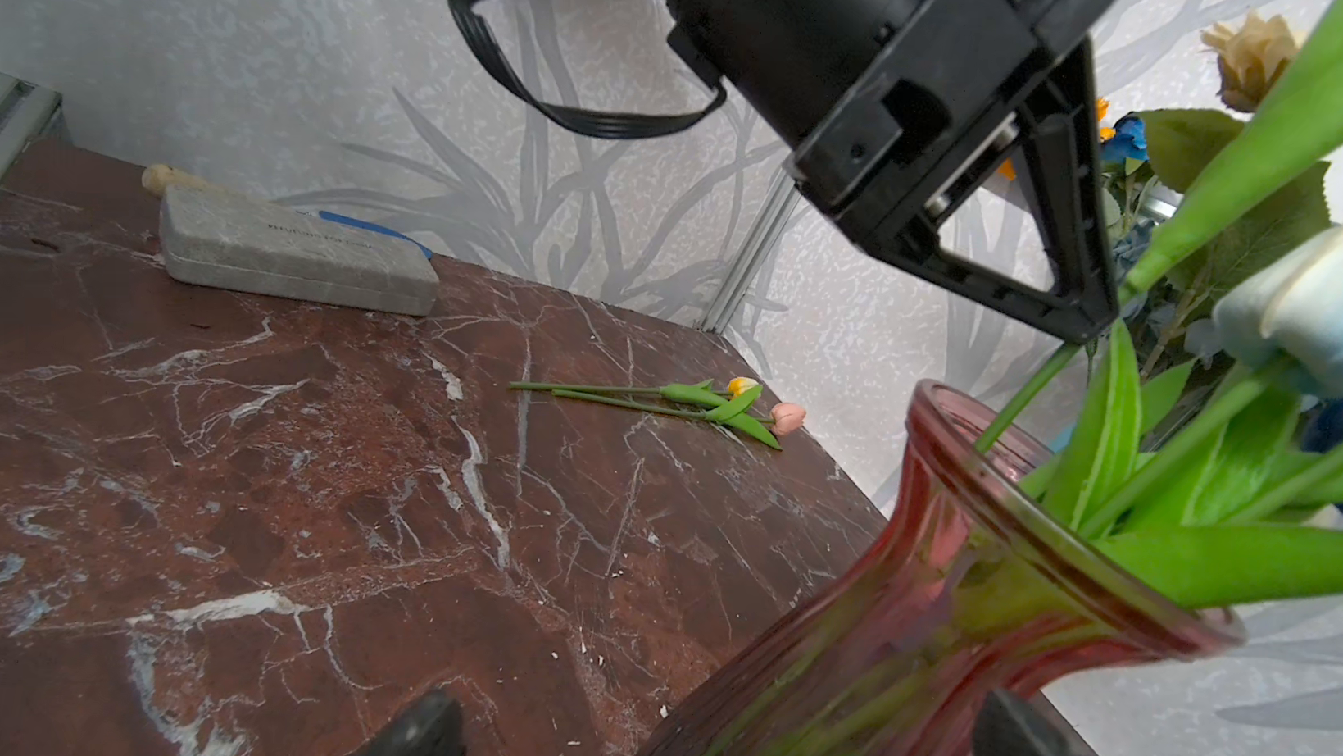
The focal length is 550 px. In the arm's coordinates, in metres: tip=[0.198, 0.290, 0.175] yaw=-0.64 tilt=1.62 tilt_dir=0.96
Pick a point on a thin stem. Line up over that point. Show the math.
Thin stem: pixel (1325, 469)
Where the gripper would land: below the picture
Error right in the picture ≈ 0.131 m
Error up in the picture ≈ 0.053 m
Picture right, in the arm's axes = (cos(yaw), sin(yaw)) = (cos(-0.64), sin(-0.64)) = (0.802, -0.597)
Picture up, in the arm's axes = (-sin(yaw), cos(yaw)) = (0.597, 0.802)
Move = error right · picture right + error up · picture up = 0.131 · (0.802, -0.597) + 0.053 · (0.597, 0.802) = (0.137, -0.036) m
New position = tip + move = (0.198, 0.290) + (0.137, -0.036) = (0.335, 0.254) m
Length of the move = √(0.137² + (-0.036)²) = 0.142 m
Lined up already (within 0.02 m)? 0.142 ≥ 0.02, so no
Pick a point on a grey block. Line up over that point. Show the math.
Grey block: pixel (238, 243)
Where the gripper would land: below the picture
Error right in the picture ≈ -0.280 m
Error up in the picture ≈ 0.304 m
Picture right, in the arm's axes = (cos(yaw), sin(yaw)) = (cos(-0.64), sin(-0.64)) = (0.802, -0.597)
Picture up, in the arm's axes = (-sin(yaw), cos(yaw)) = (0.597, 0.802)
Move = error right · picture right + error up · picture up = -0.280 · (0.802, -0.597) + 0.304 · (0.597, 0.802) = (-0.043, 0.411) m
New position = tip + move = (0.198, 0.290) + (-0.043, 0.411) = (0.155, 0.701) m
Length of the move = √((-0.043)² + 0.411²) = 0.413 m
Lined up already (within 0.02 m)? 0.413 ≥ 0.02, so no
